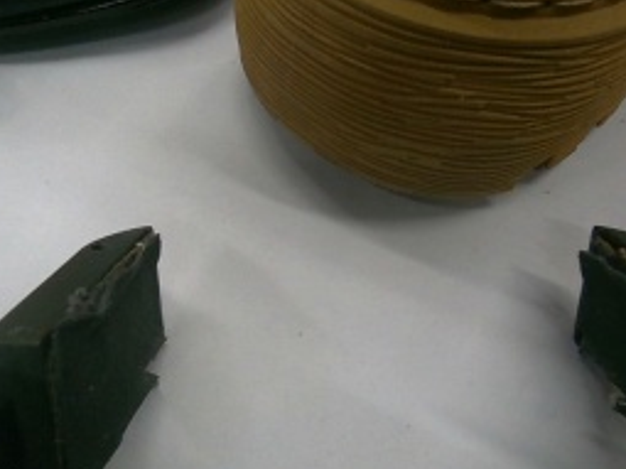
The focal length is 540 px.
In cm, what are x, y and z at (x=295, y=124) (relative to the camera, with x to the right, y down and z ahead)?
(-0.3, -2.1, 10.3)

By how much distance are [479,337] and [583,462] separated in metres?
0.03

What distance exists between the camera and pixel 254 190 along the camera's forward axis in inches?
4.72

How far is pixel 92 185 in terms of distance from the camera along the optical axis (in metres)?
0.12

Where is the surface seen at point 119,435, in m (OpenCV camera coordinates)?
(-0.027, 0.028, 0.076)

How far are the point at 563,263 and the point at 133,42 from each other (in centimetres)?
12.0

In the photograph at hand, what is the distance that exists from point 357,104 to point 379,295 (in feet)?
0.13

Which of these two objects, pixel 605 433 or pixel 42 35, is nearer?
pixel 605 433

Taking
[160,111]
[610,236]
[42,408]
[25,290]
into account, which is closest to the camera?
[42,408]

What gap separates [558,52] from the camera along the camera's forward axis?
7.6 centimetres

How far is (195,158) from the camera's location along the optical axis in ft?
0.41

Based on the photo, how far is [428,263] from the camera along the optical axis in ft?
0.36

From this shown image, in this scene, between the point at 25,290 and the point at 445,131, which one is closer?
the point at 445,131

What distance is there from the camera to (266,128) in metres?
0.13

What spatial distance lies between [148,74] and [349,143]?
0.07 metres

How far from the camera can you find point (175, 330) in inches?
4.14

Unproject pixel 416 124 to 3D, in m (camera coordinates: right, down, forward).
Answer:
(0.017, -0.018, 0.087)

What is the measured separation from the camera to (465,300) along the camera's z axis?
0.11 m

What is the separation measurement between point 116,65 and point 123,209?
0.04 m

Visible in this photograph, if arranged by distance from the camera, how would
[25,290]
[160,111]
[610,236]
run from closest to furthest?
[610,236] → [25,290] → [160,111]

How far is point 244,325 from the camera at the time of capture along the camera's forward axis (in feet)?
0.35

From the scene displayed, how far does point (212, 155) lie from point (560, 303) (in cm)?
8.2
